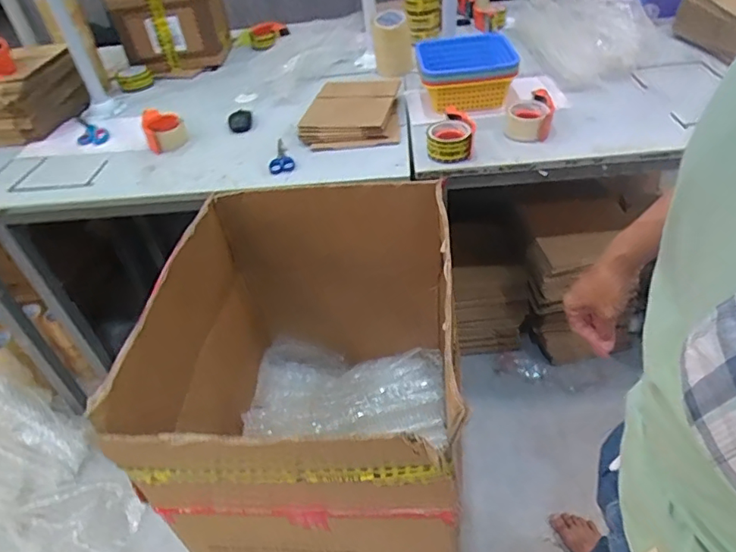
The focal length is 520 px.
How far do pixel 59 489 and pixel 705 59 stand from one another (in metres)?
1.990

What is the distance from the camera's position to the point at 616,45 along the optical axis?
1.304m

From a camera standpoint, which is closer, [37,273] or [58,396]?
[37,273]

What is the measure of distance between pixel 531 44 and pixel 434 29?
34.3 cm

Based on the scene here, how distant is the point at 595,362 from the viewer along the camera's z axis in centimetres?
151.7

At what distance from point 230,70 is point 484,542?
5.028 ft

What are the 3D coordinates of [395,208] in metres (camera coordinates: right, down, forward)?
(0.058, -0.142, 1.097)

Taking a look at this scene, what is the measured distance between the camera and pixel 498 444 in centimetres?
142.4

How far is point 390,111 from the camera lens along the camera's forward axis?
1245mm

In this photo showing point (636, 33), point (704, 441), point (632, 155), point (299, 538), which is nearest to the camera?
point (704, 441)

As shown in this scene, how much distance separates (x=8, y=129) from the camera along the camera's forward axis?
1.289 m

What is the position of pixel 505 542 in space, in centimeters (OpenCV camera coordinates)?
(32.0, 62.1, 120.4)

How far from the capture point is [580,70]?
1294mm

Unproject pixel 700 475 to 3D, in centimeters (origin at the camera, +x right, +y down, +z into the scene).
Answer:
(20.4, 12.2, 31.6)

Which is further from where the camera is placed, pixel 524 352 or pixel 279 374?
pixel 524 352

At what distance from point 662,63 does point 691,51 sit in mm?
93

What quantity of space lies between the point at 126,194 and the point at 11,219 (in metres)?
0.276

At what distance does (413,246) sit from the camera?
1.175 meters

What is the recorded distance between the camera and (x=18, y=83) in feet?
4.156

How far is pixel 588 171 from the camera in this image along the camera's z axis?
109.0 cm

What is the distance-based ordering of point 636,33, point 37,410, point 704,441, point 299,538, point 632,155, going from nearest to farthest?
point 704,441
point 299,538
point 632,155
point 636,33
point 37,410

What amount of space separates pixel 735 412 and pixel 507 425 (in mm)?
1330

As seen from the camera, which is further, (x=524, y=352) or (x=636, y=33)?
(x=524, y=352)
